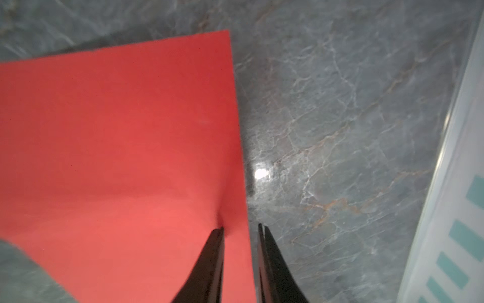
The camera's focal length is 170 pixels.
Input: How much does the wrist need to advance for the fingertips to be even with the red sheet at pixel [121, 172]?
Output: 0.010 metres
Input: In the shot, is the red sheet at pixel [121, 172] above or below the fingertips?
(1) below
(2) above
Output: (2)
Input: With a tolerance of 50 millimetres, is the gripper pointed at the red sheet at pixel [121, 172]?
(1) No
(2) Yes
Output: (1)
